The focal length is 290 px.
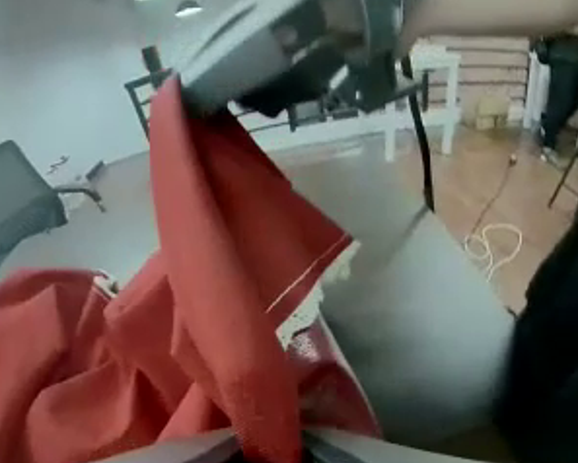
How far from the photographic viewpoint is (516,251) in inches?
54.36

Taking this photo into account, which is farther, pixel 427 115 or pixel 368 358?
pixel 427 115

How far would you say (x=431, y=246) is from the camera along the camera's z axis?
320 millimetres

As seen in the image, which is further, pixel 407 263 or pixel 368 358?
pixel 407 263

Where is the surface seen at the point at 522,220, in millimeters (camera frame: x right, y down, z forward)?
(1436, -104, 1564)

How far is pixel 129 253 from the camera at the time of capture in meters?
0.415

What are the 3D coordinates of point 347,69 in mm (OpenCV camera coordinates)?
(39, -108, 185)

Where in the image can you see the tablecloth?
(41, 382)

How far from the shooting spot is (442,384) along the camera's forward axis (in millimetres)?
188

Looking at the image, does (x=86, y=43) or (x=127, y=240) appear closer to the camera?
(x=127, y=240)

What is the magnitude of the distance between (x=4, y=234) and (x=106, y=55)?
4.993m

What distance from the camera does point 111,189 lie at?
3059 mm

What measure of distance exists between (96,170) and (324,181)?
14.510ft

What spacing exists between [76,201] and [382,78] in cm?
366.7

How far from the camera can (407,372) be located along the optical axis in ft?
0.659

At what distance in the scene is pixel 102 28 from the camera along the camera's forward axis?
13.868 feet

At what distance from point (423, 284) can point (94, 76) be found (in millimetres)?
5512

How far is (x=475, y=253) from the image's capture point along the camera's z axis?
142.5cm
